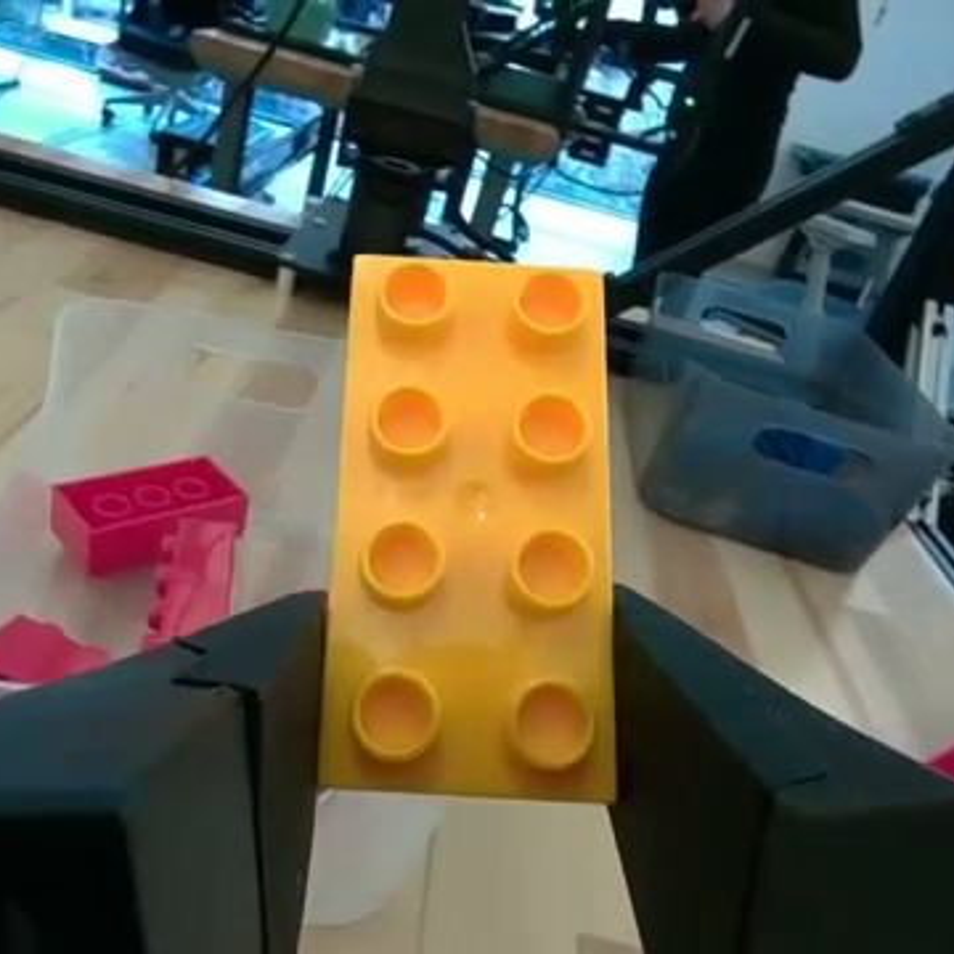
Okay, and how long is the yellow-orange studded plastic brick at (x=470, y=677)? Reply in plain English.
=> The length of the yellow-orange studded plastic brick at (x=470, y=677) is about 6.3 cm.
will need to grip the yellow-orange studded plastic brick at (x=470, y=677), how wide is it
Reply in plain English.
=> The yellow-orange studded plastic brick at (x=470, y=677) is roughly 3.1 cm across.
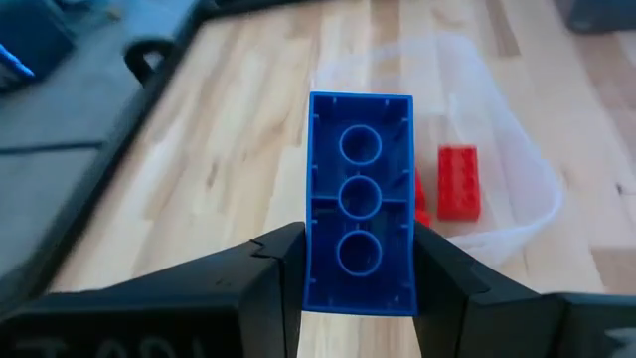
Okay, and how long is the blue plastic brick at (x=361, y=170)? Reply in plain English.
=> The length of the blue plastic brick at (x=361, y=170) is about 6.6 cm.
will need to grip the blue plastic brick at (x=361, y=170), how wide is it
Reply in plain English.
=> The blue plastic brick at (x=361, y=170) is roughly 3.2 cm across.
